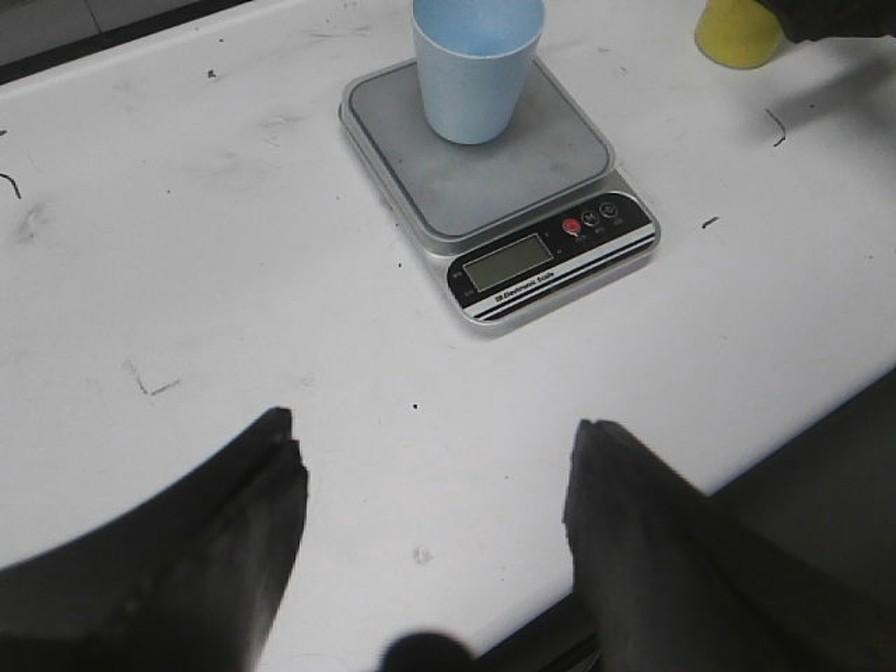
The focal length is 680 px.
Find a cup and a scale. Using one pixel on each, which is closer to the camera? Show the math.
Cup: pixel (490, 70), depth ≈ 37.4 cm
Scale: pixel (524, 220), depth ≈ 43.0 cm
Depths: 37.4 < 43.0
Closer: cup
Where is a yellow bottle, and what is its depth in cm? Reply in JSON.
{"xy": [738, 34], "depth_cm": 52.1}
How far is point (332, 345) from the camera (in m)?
0.412
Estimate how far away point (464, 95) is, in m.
0.393
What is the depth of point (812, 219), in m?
0.476
